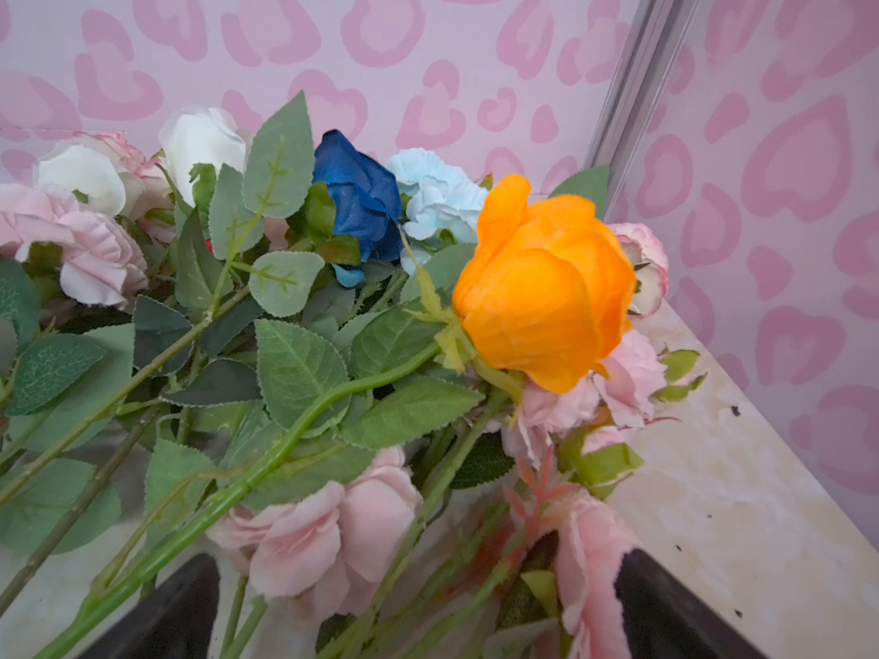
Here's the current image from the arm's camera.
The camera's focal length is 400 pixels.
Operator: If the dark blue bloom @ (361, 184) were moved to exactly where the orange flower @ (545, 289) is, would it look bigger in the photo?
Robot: yes
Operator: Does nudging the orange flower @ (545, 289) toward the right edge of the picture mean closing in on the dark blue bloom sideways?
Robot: no
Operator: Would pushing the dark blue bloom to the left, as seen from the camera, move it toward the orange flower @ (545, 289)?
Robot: no
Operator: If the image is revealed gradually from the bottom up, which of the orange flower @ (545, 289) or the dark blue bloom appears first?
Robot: the orange flower
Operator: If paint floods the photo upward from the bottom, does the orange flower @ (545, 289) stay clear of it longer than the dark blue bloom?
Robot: no
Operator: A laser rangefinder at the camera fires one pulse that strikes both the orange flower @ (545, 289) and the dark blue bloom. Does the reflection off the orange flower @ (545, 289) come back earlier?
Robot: yes
